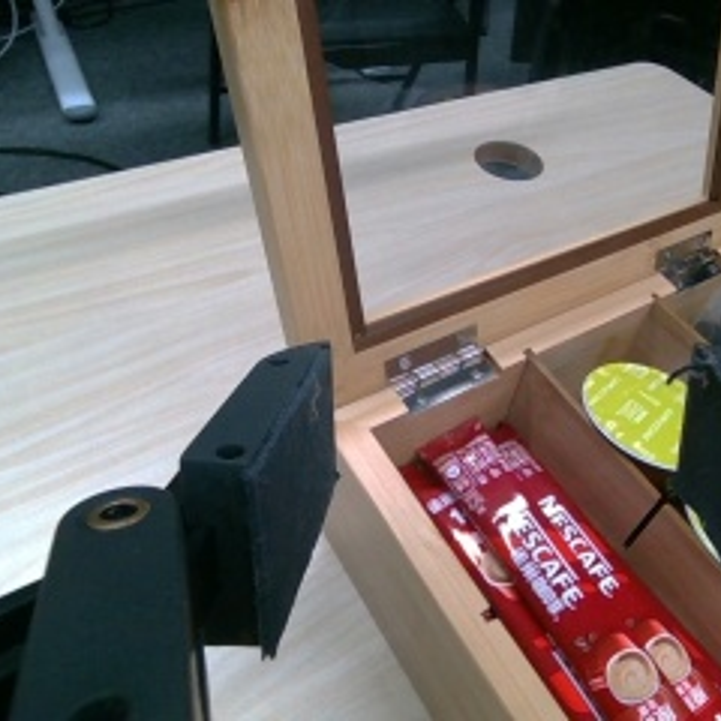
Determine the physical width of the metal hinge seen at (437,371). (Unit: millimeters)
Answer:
Looks like 20 millimeters.
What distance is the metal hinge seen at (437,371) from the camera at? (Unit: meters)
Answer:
It's 0.228 meters away.
